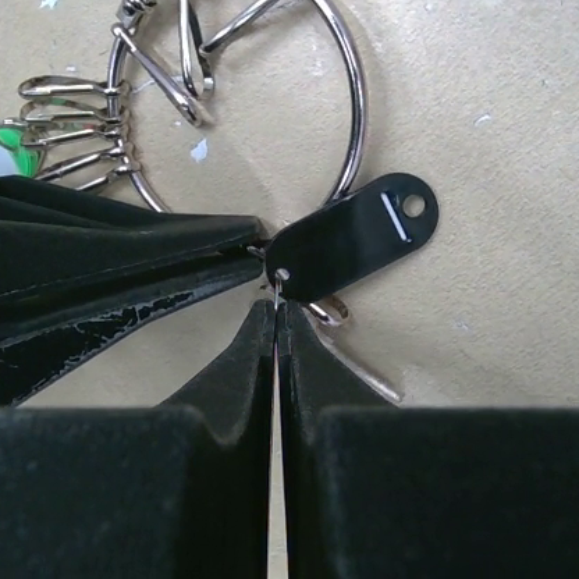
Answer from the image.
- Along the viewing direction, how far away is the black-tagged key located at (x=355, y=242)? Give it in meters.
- Maybe 0.145 m.
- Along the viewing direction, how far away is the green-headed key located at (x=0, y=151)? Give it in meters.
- Maybe 0.193 m.
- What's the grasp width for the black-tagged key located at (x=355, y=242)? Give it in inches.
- Roughly 0.9 in.
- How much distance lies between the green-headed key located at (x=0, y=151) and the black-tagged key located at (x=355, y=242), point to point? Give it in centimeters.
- My estimate is 13.3 cm.
